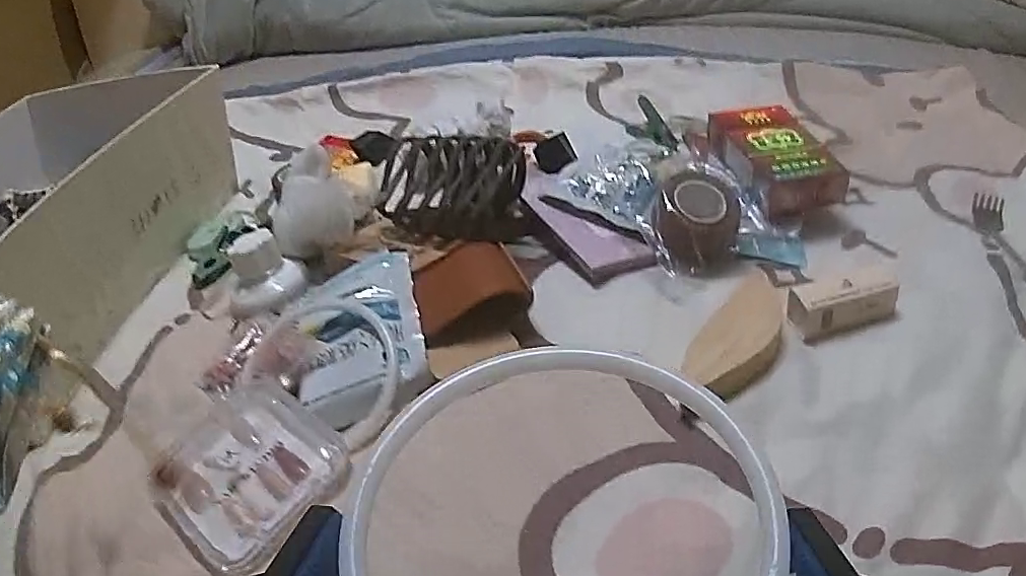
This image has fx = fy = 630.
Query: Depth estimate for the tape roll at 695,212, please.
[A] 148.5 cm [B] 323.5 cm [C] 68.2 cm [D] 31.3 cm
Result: D
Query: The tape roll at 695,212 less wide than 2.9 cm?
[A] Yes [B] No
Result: B
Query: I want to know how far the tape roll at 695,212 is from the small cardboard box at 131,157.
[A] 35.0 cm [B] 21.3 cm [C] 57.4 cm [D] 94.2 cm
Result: A
